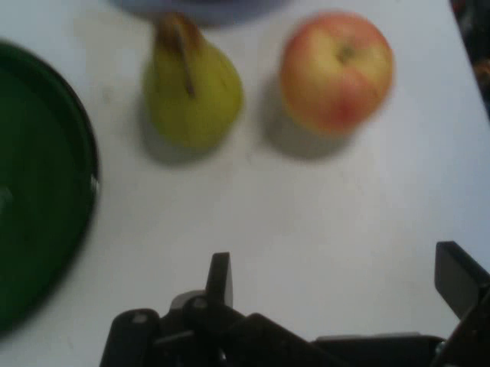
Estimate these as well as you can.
how far away is the red-yellow apple at (338, 57) from the green plate at (48, 151)
Report lengths in centimetres.
=> roughly 22.7 centimeters
From this photo, how wide is the red-yellow apple? Report lengths in centimetres.
=> roughly 7.6 centimeters
Which sits in front relative to the camera, the green plate or the red-yellow apple?
=> the red-yellow apple
